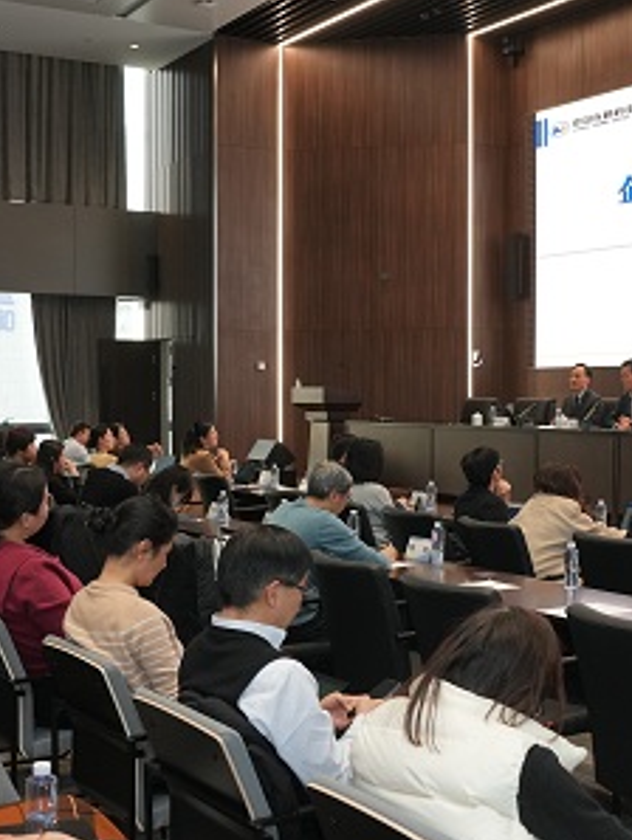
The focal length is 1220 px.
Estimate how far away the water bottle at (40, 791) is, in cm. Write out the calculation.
Edges: (42, 759), (42, 830)
True size ≈ 14.1 cm
Apparent size = 830 - 759 = 71 px
Depth = focal length * true size / apparent size = 1220 * 14.1 / 71 = 242.3 cm
